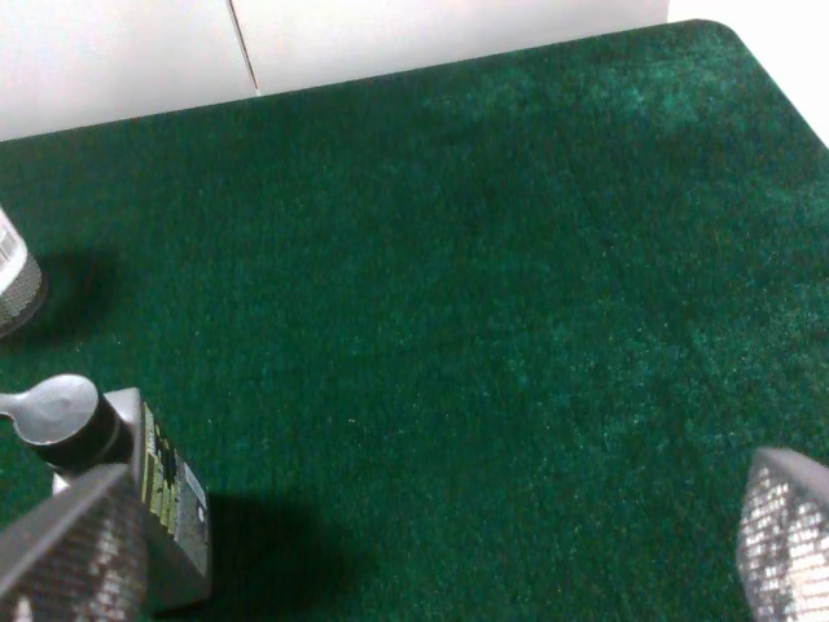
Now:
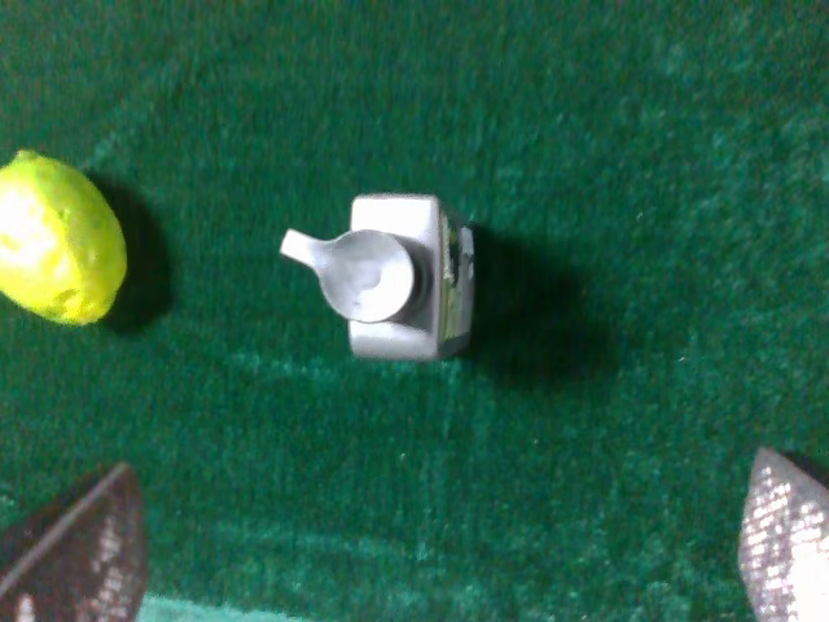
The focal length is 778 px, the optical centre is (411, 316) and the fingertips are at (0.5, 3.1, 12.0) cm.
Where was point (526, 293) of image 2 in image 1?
[262, 540]
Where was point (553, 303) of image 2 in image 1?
[288, 542]
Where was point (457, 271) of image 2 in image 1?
[172, 477]
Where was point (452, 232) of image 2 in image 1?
[163, 437]
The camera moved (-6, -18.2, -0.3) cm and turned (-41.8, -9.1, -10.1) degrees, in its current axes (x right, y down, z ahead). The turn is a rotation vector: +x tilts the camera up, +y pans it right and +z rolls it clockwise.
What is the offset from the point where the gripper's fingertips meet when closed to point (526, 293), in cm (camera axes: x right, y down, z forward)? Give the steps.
Match in image 1: (262, 540)
Lens distortion: small
Without the rotation = (262, 540) rotated by (41.8, 9.1, 10.1) degrees = (402, -77)
Shift in y = -77 − 293 = -370 px
Pixels from centre = -77 − 316 = -393 px
Depth = (focal length × move down − pixels from centre × move ahead) ÷ shift = (778 × (-18.2) − (-393) × (-0.3)) ÷ (-370) = (-14159.6 − 117.9) ÷ (-370) = -14277.5 ÷ (-370) = 38.6 cm
Right of the camera = (x − centre x) × depth ÷ focal length = (526 − 411) × 38.6 ÷ 778 = 5.7 cm
Down from the camera = (y − centre y) × depth ÷ focal length = (293 − 316) × 38.6 ÷ 778 = -1.1 cm
Offset = (right, down, depth) − fingertips = (5.7, -1.1, 38.6) − (0.5, 3.1, 12.0) = (5.2, -4.2, 26.6) cm
If I closed now, would that point be between the fingertips? no
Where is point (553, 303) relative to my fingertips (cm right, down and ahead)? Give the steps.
Match in image 1: (288, 542)
Lens distortion: small
Without the rotation = (288, 542) rotated by (41.8, 9.1, 10.1) degrees = (428, -70)
Shift in y = -70 − 303 = -373 px
Pixels from centre = -70 − 316 = -386 px
Depth = (focal length × move down − pixels from centre × move ahead) ÷ shift = (778 × (-18.2) − (-386) × (-0.3)) ÷ (-373) = (-14159.6 − 115.8) ÷ (-373) = -14275.4 ÷ (-373) = 38.3 cm
Right of the camera = (x − centre x) × depth ÷ focal length = (553 − 411) × 38.3 ÷ 778 = 7.0 cm
Down from the camera = (y − centre y) × depth ÷ focal length = (303 − 316) × 38.3 ÷ 778 = -0.6 cm
Offset = (right, down, depth) − fingertips = (7.0, -0.6, 38.3) − (0.5, 3.1, 12.0) = (6.5, -3.7, 26.3) cm
If I closed now, would that point be between the fingertips? no
